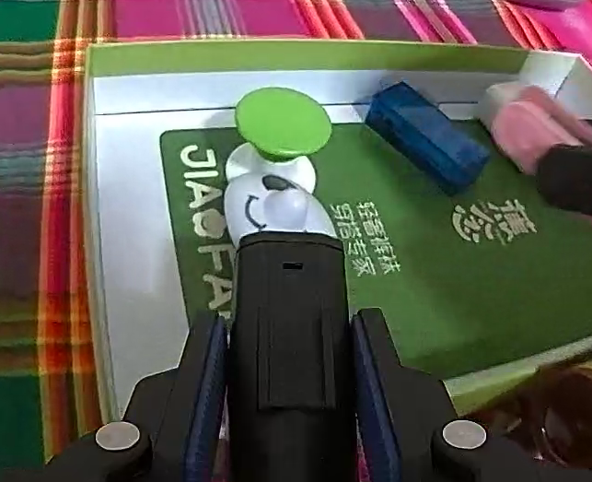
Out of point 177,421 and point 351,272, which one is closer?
point 177,421

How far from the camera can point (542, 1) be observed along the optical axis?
34.7cm

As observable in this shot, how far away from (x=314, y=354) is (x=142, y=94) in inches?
5.58

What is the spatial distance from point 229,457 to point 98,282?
0.209 feet

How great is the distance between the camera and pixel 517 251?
0.702 feet

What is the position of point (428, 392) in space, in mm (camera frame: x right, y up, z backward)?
(22, -26, -93)

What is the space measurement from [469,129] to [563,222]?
6.2 centimetres

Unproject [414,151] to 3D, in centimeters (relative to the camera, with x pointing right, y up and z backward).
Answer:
(4.9, 3.6, -22.7)

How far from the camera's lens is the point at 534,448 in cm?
15.7

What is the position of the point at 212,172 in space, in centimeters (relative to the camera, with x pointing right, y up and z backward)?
(-3.1, 2.5, -20.6)

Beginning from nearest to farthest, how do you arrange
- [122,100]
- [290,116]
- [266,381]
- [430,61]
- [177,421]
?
1. [177,421]
2. [266,381]
3. [290,116]
4. [122,100]
5. [430,61]

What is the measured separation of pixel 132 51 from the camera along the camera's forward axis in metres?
0.193

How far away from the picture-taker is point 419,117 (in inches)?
8.89

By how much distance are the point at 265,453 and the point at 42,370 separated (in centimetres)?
8.5

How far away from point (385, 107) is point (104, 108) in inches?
4.49

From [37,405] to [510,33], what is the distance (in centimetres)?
33.1

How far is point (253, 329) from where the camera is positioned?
0.114m

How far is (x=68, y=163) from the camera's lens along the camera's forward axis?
0.197 metres

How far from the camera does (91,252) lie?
14.7 centimetres

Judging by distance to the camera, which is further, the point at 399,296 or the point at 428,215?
the point at 428,215

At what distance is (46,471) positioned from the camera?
7.0 cm

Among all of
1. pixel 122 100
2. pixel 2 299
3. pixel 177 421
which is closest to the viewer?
pixel 177 421

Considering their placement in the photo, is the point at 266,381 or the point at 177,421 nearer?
the point at 177,421
